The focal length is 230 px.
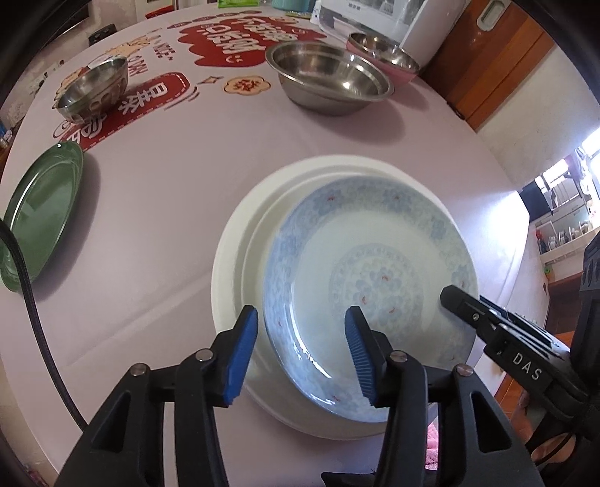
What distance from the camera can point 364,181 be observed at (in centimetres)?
16.1

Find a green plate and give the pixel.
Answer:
[41, 214]

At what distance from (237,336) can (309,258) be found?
8.0 cm

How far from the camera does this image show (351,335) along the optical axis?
0.10 metres

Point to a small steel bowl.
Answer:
(94, 90)

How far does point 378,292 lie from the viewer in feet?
0.53

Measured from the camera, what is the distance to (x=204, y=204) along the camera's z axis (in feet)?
0.56

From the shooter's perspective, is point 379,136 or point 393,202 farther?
point 379,136

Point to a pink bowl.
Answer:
[383,56]

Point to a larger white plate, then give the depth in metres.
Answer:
[239, 255], 0.146 metres

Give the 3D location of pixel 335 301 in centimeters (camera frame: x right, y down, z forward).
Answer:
(2.4, 3.2, 15.2)

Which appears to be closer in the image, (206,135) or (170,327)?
(170,327)

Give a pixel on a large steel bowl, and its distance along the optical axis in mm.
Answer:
[330,82], 238 mm

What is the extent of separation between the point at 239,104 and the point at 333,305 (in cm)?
22.7

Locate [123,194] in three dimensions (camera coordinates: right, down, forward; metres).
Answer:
(-0.156, -0.054, 0.157)

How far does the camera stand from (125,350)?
0.12 m

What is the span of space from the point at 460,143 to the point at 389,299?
33.0 cm

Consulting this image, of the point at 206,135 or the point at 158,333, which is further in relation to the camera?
the point at 206,135

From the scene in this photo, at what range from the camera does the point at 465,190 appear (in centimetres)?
24.5

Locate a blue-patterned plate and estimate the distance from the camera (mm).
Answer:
[375,270], 165 mm

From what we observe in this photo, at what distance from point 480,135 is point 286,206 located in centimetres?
47.8

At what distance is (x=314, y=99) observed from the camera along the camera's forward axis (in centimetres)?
20.0

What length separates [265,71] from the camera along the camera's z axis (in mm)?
242
